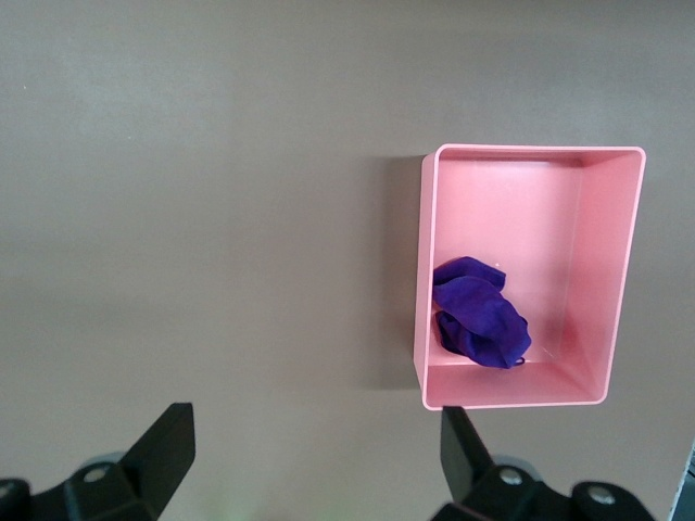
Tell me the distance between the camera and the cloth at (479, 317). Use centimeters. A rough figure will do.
55

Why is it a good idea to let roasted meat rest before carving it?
Resting helps the meat hold on to its juices, so less runs out when it's cut.

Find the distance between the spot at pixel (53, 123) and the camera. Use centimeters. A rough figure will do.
51

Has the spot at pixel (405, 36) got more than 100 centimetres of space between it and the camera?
Nope.

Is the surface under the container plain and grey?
Yes, it is.

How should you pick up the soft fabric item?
Pinch a raised fold gently between your fingers and lift it straight up.

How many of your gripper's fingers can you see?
Two fingers.

